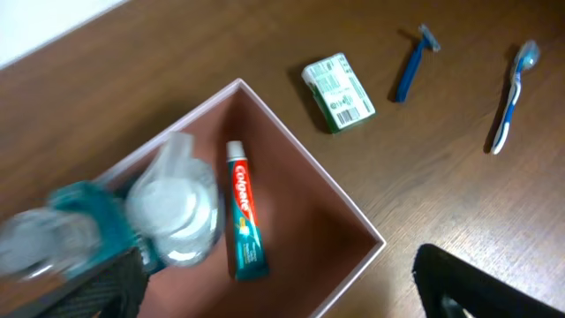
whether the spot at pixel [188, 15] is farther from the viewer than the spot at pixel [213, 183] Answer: yep
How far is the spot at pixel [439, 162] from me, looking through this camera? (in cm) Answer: approximately 36.2 cm
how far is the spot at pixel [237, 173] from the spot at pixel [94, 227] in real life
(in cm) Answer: approximately 15.3 cm
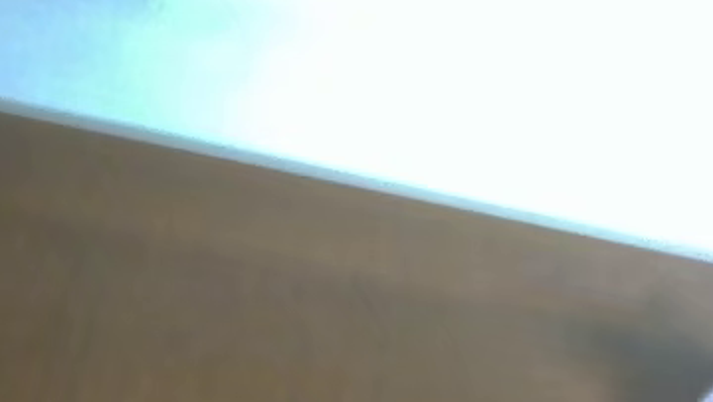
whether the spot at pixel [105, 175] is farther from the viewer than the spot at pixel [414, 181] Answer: nope
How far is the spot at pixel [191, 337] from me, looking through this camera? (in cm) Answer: approximately 40.9 cm
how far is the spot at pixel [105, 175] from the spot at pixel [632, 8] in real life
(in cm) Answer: approximately 45.0 cm
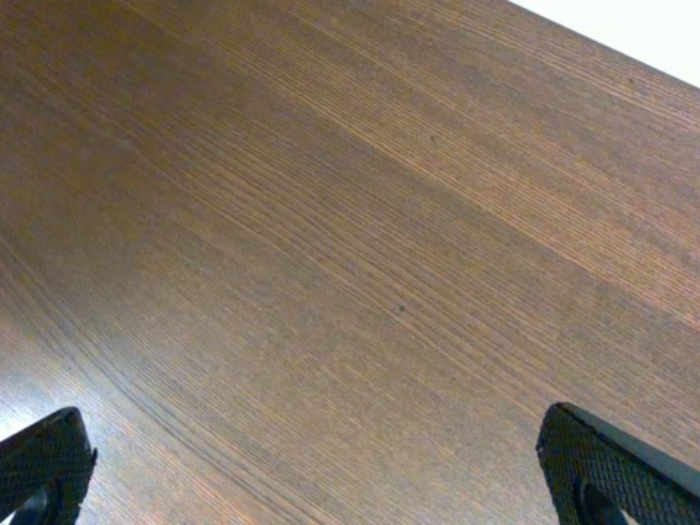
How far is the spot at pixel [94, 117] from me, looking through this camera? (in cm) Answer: approximately 39.5 cm
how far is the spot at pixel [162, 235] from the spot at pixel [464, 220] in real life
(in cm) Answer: approximately 23.6 cm
